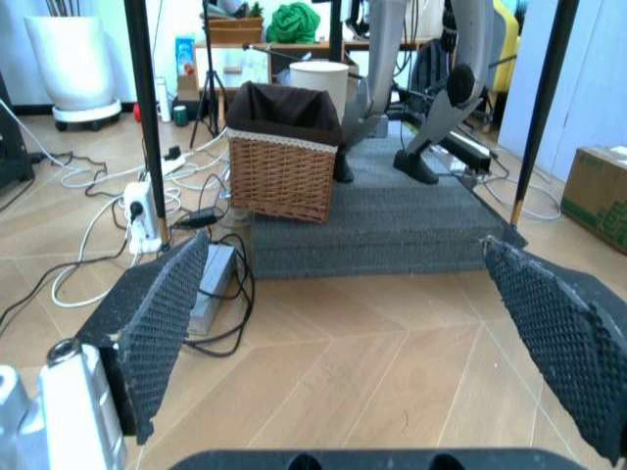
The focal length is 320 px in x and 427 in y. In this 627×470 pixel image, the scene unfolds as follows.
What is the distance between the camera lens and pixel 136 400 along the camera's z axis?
0.074 meters

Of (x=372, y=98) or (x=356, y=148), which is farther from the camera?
(x=356, y=148)

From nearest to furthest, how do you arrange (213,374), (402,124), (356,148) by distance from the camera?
(213,374)
(356,148)
(402,124)

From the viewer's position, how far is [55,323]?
2.710ft

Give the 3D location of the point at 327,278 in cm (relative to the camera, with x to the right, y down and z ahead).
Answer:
(4.9, 10.1, 97.2)

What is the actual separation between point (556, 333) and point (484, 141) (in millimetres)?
2235

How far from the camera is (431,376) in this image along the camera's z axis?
2.369 feet

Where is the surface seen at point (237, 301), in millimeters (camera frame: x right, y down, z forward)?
(-208, 140, 889)

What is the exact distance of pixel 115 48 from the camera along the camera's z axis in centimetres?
227.5

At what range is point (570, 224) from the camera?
1.242 metres

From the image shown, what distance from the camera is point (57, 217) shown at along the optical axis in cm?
122.2

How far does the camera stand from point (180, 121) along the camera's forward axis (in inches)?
84.99

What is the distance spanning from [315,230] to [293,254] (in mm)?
85

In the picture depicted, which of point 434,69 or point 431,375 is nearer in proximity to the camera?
point 431,375

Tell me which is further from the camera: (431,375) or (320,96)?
(320,96)

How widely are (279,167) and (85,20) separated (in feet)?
5.929

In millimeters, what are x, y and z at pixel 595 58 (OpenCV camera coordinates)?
(1247, -580, 1389)

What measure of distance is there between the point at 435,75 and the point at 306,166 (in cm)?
167.0

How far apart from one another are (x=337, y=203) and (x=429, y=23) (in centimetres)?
184.2

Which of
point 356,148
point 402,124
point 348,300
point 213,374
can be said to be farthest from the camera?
point 402,124

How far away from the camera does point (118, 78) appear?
2.341m

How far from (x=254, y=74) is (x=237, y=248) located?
4.502 feet

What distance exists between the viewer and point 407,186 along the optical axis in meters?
1.180
